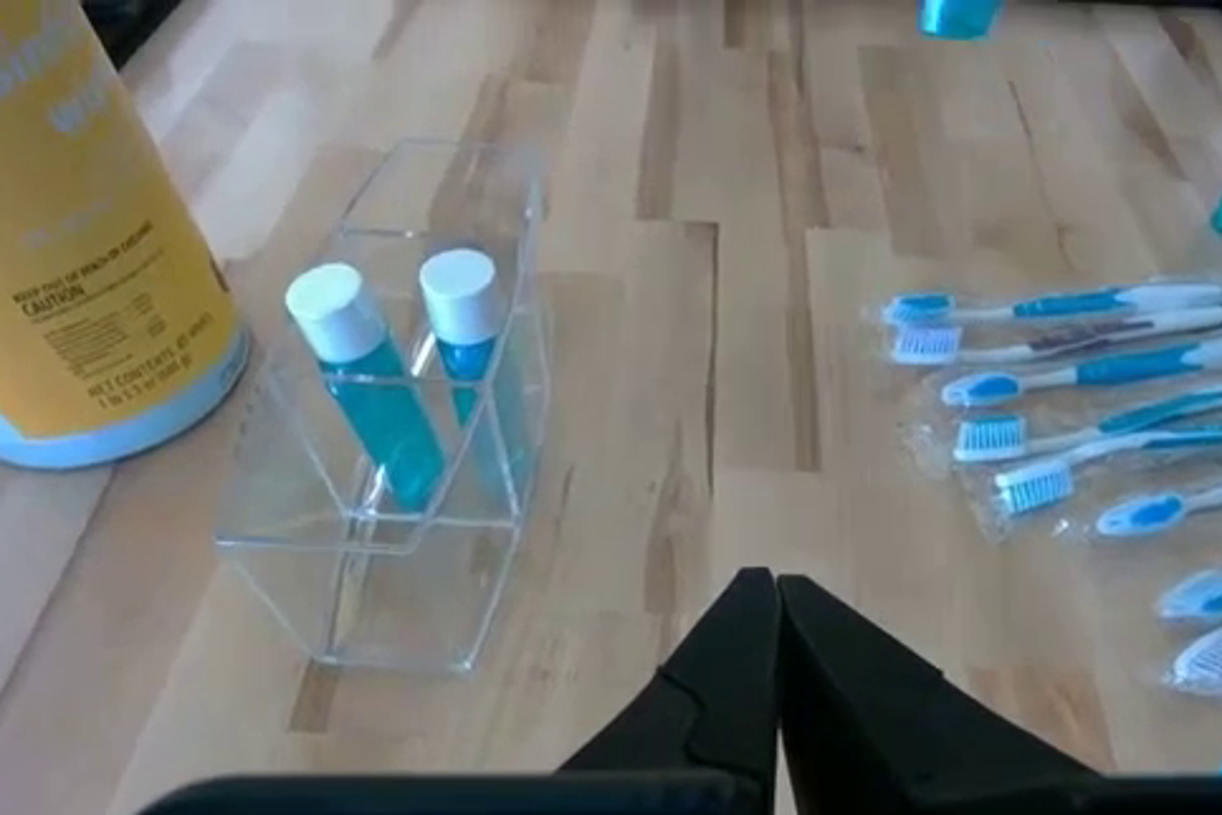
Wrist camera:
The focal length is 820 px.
Input: Would pulling the white cap at pixel (335, 312) to the right bring it closer to the centre of the photo?
Output: yes
Input: Would the centre of the photo get closer to the white cap at pixel (335, 312) if the white cap at pixel (335, 312) were nudged slightly rightward?
Output: yes
